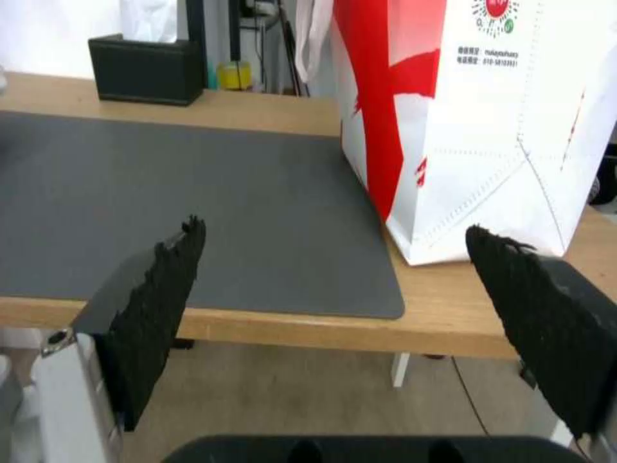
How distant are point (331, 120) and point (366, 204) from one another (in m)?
0.321

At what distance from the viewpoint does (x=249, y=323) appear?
0.275 meters

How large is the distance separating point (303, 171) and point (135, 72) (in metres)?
0.454

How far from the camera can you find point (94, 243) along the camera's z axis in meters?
0.334

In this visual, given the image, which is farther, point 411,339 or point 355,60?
point 355,60

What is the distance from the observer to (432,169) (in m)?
0.293

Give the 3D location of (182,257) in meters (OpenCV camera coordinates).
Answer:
(-0.042, 0.006, 0.104)

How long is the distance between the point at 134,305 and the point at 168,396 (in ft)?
4.200

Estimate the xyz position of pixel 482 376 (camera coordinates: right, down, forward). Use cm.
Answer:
(78.0, 48.3, 139.7)

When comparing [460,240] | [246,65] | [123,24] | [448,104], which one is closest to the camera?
[448,104]

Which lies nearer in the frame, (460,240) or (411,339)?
(411,339)

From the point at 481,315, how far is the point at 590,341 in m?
0.240

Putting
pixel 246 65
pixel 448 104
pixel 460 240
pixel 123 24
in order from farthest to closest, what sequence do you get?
pixel 246 65
pixel 123 24
pixel 460 240
pixel 448 104

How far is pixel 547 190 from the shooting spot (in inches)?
12.20

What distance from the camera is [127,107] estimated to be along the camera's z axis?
670 mm

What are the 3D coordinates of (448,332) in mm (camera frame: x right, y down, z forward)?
(123, 66, 276)

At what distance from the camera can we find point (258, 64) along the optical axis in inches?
76.49

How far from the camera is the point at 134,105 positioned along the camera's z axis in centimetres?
68.9

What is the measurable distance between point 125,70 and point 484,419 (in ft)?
4.880

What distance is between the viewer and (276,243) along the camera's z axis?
351mm

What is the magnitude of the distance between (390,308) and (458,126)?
139 mm

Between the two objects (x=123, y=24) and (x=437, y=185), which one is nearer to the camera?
(x=437, y=185)

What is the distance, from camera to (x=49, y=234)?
13.46 inches
